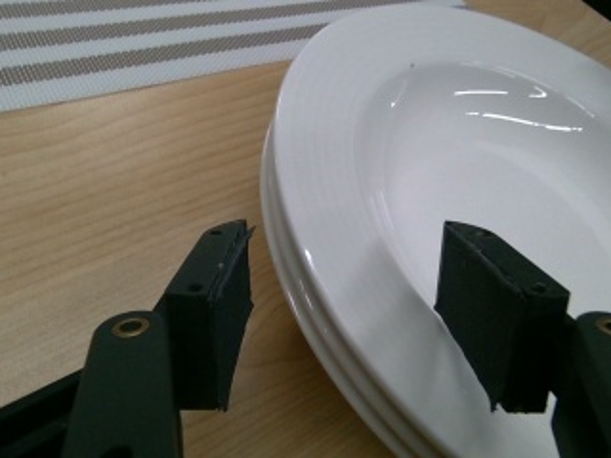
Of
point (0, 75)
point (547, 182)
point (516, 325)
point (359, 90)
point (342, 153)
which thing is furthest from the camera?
point (547, 182)

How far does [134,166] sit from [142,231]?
0.031 meters

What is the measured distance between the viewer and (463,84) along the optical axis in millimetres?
186

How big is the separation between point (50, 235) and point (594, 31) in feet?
1.557

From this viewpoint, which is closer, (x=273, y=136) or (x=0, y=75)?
(x=273, y=136)

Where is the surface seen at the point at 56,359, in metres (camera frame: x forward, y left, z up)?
(0.121, 0.073, -0.038)

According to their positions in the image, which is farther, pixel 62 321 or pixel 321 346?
pixel 62 321

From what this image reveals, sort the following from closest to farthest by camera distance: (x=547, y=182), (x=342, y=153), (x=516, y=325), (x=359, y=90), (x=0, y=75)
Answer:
1. (x=516, y=325)
2. (x=342, y=153)
3. (x=359, y=90)
4. (x=0, y=75)
5. (x=547, y=182)

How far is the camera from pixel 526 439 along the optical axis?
8.1cm

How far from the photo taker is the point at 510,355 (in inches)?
2.74

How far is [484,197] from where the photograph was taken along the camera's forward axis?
181mm

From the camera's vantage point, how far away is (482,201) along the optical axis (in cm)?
17.9

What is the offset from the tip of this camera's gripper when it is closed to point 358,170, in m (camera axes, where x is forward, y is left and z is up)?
(0.008, -0.005, 0.025)

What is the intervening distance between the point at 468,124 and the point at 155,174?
14.1cm

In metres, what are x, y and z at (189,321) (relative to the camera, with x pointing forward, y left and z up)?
(0.070, 0.019, -0.016)

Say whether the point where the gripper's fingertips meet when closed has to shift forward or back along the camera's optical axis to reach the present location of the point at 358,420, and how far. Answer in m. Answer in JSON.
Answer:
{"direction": "forward", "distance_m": 0.020}

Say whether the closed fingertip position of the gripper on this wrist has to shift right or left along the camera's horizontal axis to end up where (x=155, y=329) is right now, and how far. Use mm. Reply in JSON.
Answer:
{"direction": "left", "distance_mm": 34}

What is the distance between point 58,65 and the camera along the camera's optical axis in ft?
0.601

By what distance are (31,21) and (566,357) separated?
24.4 centimetres

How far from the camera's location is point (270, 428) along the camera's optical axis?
0.413 ft

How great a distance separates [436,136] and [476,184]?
0.028m

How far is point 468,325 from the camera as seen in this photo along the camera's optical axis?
84mm

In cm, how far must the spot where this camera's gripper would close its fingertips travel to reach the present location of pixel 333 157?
3.0

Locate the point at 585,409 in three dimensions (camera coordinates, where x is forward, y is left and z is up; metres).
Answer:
(0.061, -0.042, -0.027)

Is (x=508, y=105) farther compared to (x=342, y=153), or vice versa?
(x=508, y=105)

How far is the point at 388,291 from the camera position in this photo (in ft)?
0.306

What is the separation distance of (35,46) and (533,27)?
36.9 cm
